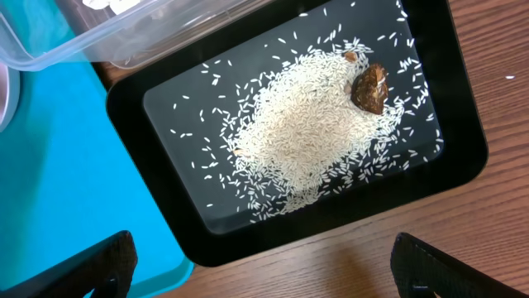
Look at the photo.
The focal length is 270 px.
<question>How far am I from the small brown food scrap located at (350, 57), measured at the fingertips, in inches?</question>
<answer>7.5in</answer>
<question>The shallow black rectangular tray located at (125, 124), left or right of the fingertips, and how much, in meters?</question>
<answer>0.122m left</answer>
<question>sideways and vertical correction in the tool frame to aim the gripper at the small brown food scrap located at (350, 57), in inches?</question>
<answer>3.0in right / 1.8in up</answer>
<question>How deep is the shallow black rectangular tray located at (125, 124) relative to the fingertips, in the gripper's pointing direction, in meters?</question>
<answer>0.150m</answer>
